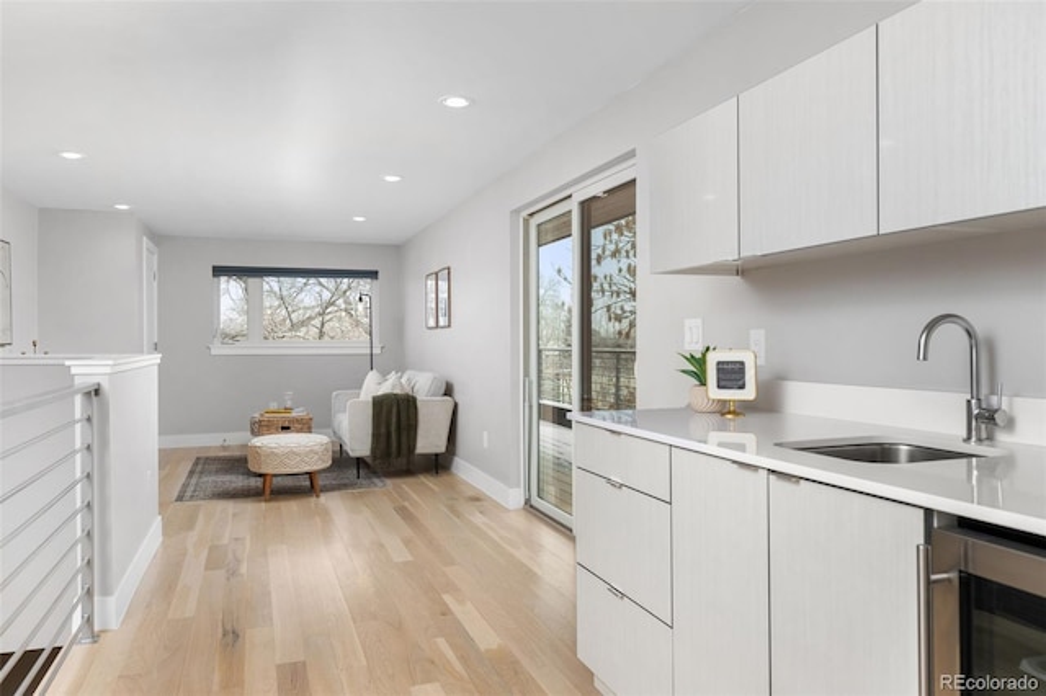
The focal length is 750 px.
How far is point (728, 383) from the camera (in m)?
2.41
